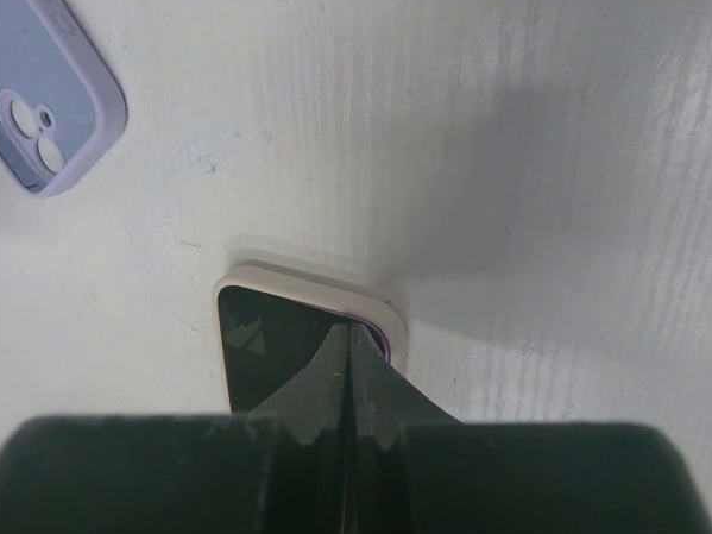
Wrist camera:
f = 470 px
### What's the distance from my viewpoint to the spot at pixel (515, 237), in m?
About 0.129 m.

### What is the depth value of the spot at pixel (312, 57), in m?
About 0.133 m.

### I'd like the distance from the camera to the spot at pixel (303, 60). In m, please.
About 0.134 m.

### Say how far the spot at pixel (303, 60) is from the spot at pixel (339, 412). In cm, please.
About 10.1 cm.

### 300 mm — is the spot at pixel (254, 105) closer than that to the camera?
Yep.

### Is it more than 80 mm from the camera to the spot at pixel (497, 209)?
Yep.

